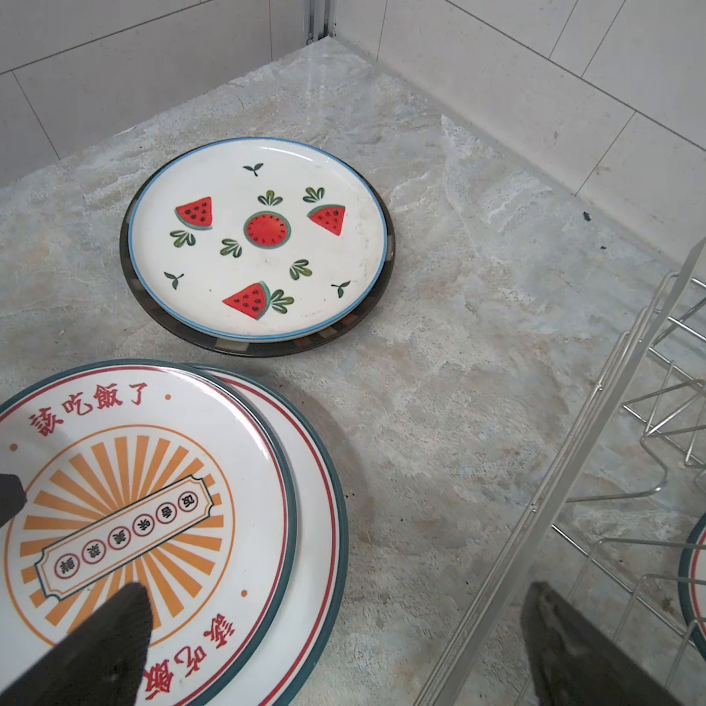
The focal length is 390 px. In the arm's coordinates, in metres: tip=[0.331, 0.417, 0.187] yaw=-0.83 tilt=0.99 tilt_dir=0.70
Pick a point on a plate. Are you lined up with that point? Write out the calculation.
Plate: pixel (143, 457)
Spot straight below the gripper: (303, 616)
Gap right in the picture ≈ -0.098 m
Gap up in the picture ≈ 0.078 m
Picture right, in the arm's axes = (cos(yaw), sin(yaw)) = (cos(-0.83), sin(-0.83)) = (0.675, -0.738)
Picture up, in the arm's axes = (-sin(yaw), cos(yaw)) = (0.738, 0.675)
Move = gap right * picture right + gap up * picture up = -0.098 * (0.675, -0.738) + 0.078 * (0.738, 0.675) = (-0.009, 0.125) m
Goal = tip + move = (0.331, 0.417) + (-0.009, 0.125) = (0.322, 0.542) m
Length of the move = sqrt((-0.009)^2 + 0.125^2) = 0.125 m
Lined up (within 0.02 m)? 0.125 >= 0.02, so no
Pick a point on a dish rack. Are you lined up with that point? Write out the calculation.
Dish rack: pixel (696, 380)
Spot straight below the gripper: (303, 616)
Gap right in the picture ≈ 0.317 m
Gap up in the picture ≈ 0.154 m
Picture right, in the arm's axes = (cos(yaw), sin(yaw)) = (cos(-0.83), sin(-0.83)) = (0.675, -0.738)
Picture up, in the arm's axes = (-sin(yaw), cos(yaw)) = (0.738, 0.675)
Move = gap right * picture right + gap up * picture up = 0.317 * (0.675, -0.738) + 0.154 * (0.738, 0.675) = (0.328, -0.130) m
Goal = tip + move = (0.331, 0.417) + (0.328, -0.130) = (0.659, 0.287) m
Length of the move = sqrt(0.328^2 + (-0.130)^2) = 0.353 m
Lined up (within 0.02 m)? 0.353 >= 0.02, so no
